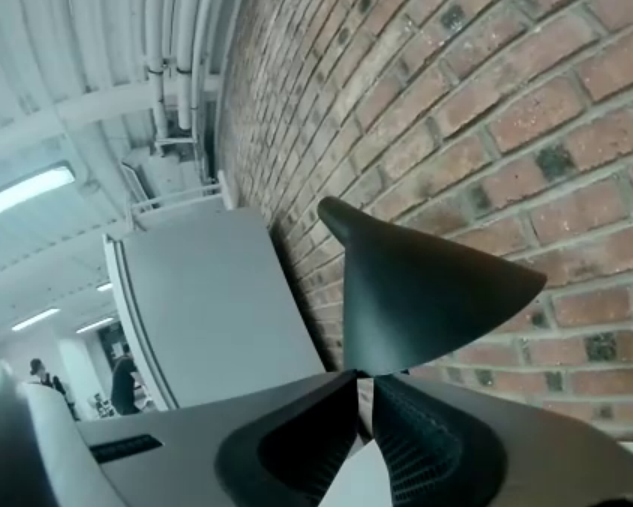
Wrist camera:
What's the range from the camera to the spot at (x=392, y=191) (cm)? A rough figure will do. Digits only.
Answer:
37
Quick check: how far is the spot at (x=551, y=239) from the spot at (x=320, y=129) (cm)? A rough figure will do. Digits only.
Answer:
50
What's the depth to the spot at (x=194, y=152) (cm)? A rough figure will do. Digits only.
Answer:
171
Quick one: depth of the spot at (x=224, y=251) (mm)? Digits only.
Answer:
757
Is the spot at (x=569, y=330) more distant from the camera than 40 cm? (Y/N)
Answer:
N.
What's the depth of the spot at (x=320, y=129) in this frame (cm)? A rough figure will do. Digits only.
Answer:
50
